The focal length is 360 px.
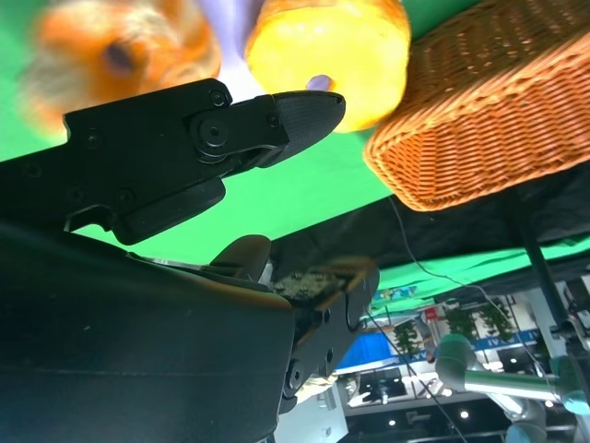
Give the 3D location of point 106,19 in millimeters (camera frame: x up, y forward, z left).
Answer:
(113, 199, 109)

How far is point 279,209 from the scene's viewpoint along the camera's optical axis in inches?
19.85

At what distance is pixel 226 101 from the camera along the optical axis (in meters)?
0.089

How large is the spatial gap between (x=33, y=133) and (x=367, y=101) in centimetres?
25.3

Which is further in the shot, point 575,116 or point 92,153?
point 575,116

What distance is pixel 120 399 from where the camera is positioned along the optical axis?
0.171ft

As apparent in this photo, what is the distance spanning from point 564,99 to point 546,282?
40.0 centimetres

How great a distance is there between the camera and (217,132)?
0.274 ft

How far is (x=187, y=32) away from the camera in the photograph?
0.217 metres

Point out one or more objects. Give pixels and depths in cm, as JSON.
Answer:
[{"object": "bread", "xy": [327, 51], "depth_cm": 19.0}, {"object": "basket", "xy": [489, 111], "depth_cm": 34.0}]

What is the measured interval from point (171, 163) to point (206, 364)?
0.139 feet

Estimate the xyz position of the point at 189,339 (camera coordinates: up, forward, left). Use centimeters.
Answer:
(-2.0, 5.9, 1.8)

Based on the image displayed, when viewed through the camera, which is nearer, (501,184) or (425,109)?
(425,109)

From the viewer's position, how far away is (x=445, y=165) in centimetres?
35.3

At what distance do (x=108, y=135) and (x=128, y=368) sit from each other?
45 mm

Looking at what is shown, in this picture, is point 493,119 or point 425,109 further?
point 493,119

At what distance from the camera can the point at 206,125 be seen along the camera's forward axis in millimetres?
82

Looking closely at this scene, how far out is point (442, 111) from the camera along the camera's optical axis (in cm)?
21.4
